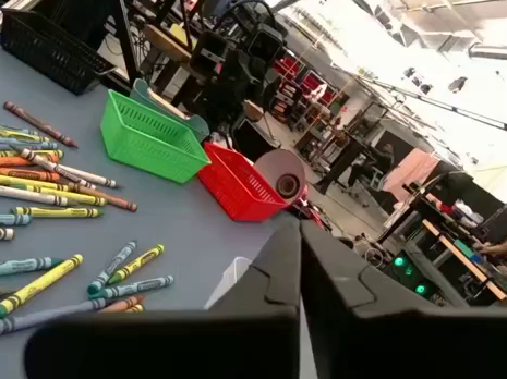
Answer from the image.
Which of the gripper's sides, left or right, faces the brown crayon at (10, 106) from the wrist camera's view?
left
If the gripper swept sideways toward the brown crayon, which of its sides, right or left, would the gripper reach first, as seen from the camera?
right
